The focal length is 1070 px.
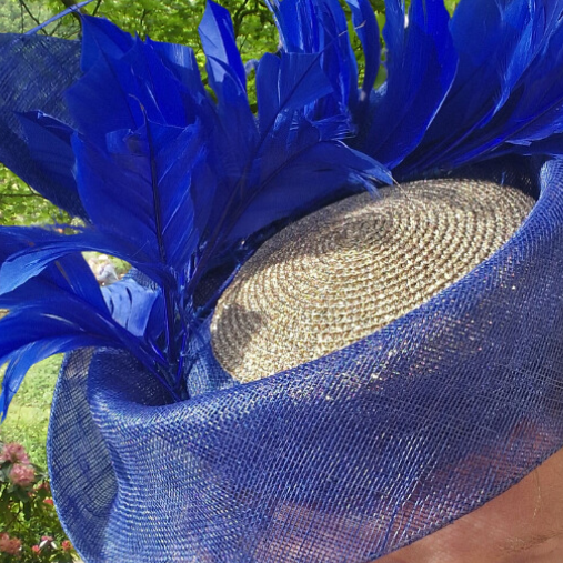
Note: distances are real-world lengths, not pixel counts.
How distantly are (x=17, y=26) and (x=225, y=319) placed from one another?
8.46m

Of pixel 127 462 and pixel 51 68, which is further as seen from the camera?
pixel 51 68

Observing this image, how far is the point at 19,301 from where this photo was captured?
3.44 ft

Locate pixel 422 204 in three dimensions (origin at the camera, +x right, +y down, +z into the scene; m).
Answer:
(0.13, -0.07, 1.03)

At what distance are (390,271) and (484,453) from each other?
0.61ft

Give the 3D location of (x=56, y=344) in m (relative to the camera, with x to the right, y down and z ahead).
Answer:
(-0.23, 0.06, 1.07)

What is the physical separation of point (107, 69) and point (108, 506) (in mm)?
437

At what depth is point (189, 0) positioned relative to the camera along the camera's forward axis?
8.14 metres

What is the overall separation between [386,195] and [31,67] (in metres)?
0.40

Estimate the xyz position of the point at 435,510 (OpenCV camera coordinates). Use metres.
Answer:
(0.12, 0.18, 0.85)

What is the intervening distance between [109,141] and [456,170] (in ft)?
1.24

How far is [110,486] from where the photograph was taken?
1099 millimetres

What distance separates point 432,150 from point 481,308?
1.19ft

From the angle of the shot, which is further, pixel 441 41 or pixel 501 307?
pixel 441 41

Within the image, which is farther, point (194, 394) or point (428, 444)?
point (194, 394)

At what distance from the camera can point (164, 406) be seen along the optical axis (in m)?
0.93

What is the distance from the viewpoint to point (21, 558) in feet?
16.8

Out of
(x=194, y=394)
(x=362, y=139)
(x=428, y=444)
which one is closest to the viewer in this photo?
(x=428, y=444)

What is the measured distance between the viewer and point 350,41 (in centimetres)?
121

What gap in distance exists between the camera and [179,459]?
0.89 meters

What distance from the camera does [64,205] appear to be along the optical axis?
1.15 m

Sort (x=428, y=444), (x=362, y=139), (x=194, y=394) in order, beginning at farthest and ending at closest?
(x=362, y=139) > (x=194, y=394) > (x=428, y=444)

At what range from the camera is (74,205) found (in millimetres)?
1144
